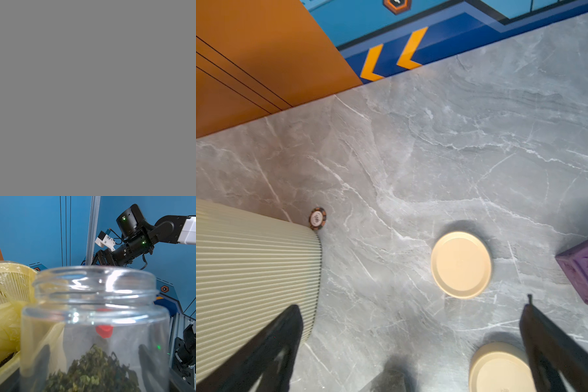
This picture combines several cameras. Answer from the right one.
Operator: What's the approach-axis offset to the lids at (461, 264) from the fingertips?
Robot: 0.158 metres
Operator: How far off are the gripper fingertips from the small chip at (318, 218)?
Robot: 0.365 metres
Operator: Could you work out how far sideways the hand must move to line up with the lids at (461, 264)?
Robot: 0.065 metres to the right
